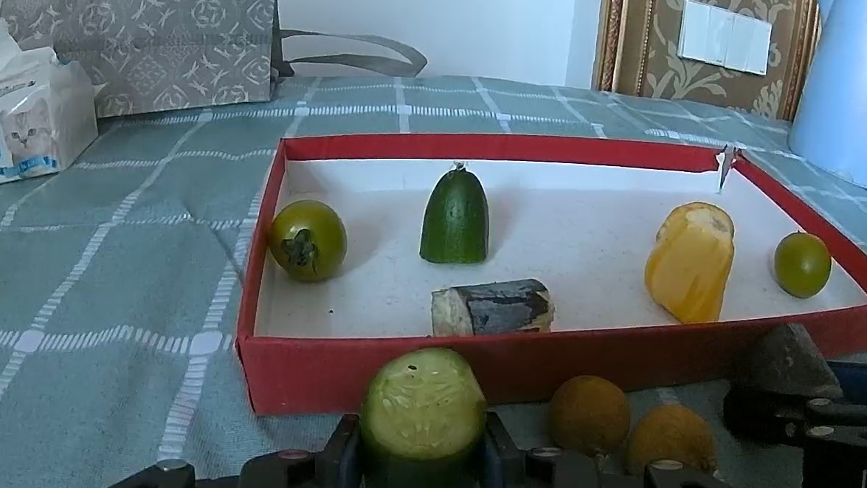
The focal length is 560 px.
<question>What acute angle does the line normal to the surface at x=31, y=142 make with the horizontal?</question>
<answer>4°</answer>
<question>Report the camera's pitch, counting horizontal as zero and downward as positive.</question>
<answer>29°</answer>
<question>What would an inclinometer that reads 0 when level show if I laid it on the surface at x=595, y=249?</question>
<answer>1°</answer>
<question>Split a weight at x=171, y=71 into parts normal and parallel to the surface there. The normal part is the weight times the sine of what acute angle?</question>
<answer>26°</answer>
